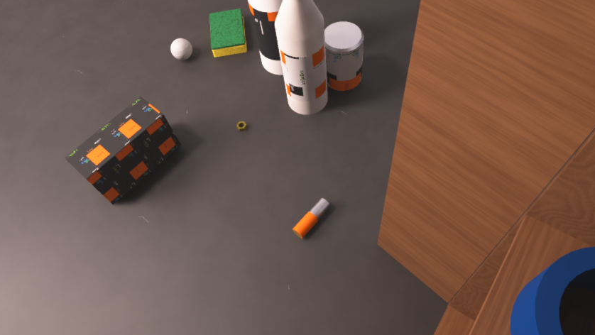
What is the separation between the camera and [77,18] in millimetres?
1024

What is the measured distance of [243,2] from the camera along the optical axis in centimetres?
100.1

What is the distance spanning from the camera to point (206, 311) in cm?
66.3

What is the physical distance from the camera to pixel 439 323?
61.6cm

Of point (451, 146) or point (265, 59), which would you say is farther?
point (265, 59)

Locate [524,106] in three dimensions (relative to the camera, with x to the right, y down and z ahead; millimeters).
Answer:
(149, -40, 290)

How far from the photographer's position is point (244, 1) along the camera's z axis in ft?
3.292

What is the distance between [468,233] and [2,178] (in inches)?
31.52

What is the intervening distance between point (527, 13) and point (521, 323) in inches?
7.79

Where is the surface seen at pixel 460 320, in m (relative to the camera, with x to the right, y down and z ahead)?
(0.226, 0.212, 0.616)

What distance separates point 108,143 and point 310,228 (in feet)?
1.153

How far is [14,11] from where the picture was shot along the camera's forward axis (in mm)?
1058

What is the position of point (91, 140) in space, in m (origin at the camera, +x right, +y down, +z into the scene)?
(-0.334, -0.043, 0.726)

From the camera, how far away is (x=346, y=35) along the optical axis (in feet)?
2.525

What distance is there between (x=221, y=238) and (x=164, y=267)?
0.098 m

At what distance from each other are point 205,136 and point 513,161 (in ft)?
1.952

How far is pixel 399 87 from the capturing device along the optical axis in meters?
0.841

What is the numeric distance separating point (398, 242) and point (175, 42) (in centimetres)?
59.4

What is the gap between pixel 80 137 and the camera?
85.0 cm
